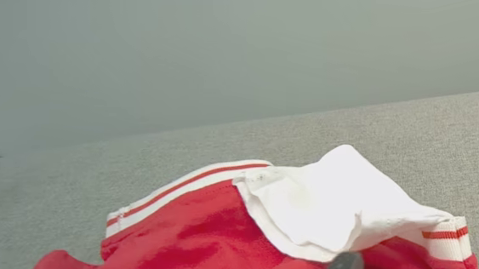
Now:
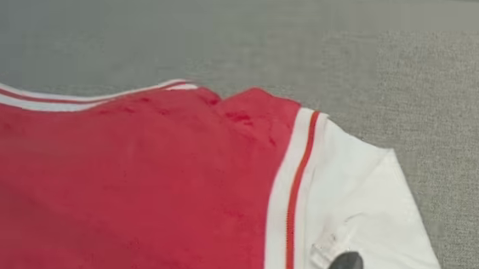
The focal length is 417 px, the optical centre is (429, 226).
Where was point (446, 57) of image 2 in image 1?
[424, 140]
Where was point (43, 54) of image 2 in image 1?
[105, 203]
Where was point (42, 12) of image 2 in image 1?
[100, 173]
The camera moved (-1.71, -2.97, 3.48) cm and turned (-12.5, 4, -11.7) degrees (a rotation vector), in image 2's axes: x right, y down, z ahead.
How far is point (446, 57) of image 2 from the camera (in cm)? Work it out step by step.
Match in image 1: (424, 140)
Lens distortion: small
Corrected for the turn = (424, 140) rotated by (12.5, -4, 11.7) degrees = (422, 37)
Disparity in x = 422 - 446 = -24 px
Pixels from centre = 422 - 429 = -7 px
Depth = (focal length * move right - pixels from centre * move ahead) / disparity = (417 * (-1.71) - (-7) * 3.48) / (-24) = (-713.07 - (-24.36)) / (-24) = -688.71 / (-24) = 28.7 cm
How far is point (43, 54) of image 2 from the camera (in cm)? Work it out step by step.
Match in image 1: (105, 203)
Lens distortion: too large to triangulate
Depth by eye: about 25.2 cm
